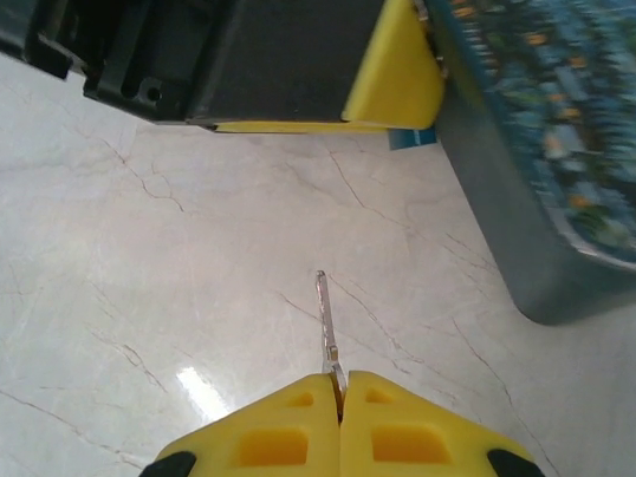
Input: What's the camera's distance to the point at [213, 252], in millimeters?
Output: 209 millimetres
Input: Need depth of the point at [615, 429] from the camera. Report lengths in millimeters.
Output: 140 millimetres
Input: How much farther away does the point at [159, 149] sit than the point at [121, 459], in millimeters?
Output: 45 millimetres
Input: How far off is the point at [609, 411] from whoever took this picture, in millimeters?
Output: 142 millimetres
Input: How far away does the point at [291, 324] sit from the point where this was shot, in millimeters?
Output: 186 millimetres
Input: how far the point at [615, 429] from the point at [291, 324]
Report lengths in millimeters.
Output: 114 millimetres
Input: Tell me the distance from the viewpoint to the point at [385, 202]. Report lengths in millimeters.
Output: 188 millimetres
